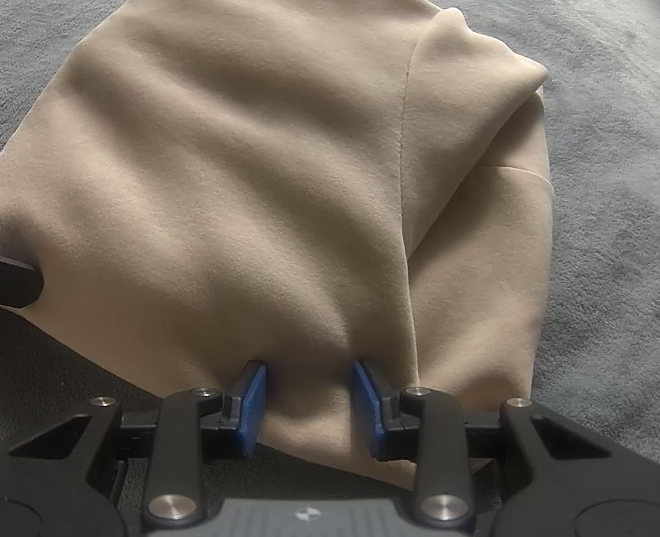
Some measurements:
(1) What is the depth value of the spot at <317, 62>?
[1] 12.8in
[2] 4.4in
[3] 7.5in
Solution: [3]
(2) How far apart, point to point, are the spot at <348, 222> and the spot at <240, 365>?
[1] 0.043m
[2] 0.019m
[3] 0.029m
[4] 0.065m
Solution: [4]
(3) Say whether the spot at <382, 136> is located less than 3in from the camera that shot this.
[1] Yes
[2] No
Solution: [2]
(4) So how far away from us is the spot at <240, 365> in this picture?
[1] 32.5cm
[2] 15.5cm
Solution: [2]
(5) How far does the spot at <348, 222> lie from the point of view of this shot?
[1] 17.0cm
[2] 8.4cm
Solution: [1]
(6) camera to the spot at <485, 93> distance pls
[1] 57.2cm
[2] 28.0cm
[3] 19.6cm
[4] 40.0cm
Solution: [3]
